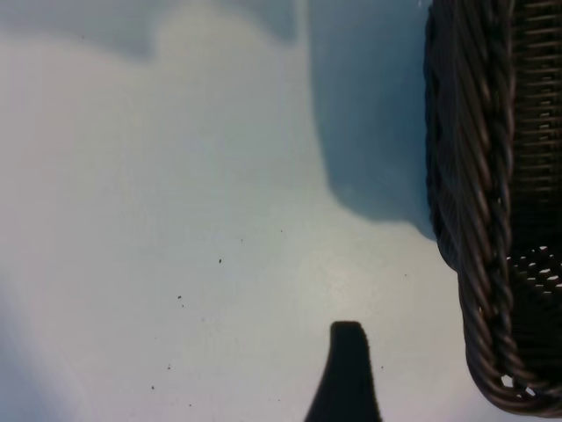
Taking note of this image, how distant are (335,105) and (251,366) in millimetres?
118

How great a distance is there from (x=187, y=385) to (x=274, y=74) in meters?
0.136

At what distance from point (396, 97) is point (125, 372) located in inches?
6.31

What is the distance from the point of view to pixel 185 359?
0.195 metres

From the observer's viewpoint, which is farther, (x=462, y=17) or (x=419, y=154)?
(x=419, y=154)

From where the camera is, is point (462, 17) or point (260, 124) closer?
point (462, 17)

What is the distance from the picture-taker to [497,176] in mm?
131

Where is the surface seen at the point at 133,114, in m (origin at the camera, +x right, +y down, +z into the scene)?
(-0.056, -0.031, 0.168)

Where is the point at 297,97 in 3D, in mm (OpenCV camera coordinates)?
(4, -40, 178)

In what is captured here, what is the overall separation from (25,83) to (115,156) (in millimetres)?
38

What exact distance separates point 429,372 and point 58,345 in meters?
0.167

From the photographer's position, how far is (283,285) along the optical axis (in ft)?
0.642

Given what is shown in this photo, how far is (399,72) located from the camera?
18.3 cm

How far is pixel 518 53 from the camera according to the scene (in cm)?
18.3

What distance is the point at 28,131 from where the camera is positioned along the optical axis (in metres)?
0.163

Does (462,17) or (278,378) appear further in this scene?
(278,378)

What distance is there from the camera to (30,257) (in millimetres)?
173

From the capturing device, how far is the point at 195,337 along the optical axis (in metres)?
0.194

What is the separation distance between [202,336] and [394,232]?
9.4 cm

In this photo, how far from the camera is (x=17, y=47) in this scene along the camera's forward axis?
15.6 centimetres

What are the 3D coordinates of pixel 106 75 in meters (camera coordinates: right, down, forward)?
(-0.064, -0.044, 0.163)
